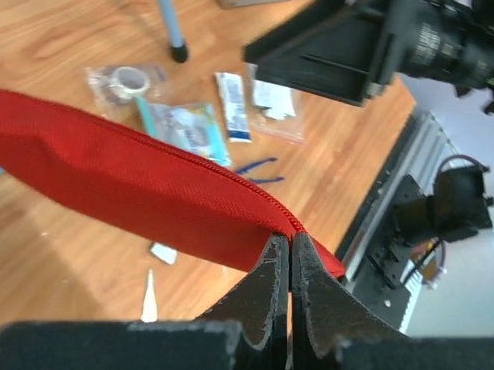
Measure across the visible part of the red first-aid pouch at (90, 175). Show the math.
Physical span: about 3.7 cm
Opposite edges: (77, 210), (111, 122)
Apparent span = sqrt((111 - 77)^2 + (210 - 122)^2) = 94 px
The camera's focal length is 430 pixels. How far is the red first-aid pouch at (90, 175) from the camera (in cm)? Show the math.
Depth = focal length * physical span / apparent span = 430 * 3.7 / 94 = 16.9 cm
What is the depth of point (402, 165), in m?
0.722
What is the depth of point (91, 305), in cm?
33.8
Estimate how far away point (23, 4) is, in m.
0.374
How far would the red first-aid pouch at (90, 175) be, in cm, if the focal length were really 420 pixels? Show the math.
Depth = focal length * physical span / apparent span = 420 * 3.7 / 94 = 16.5 cm
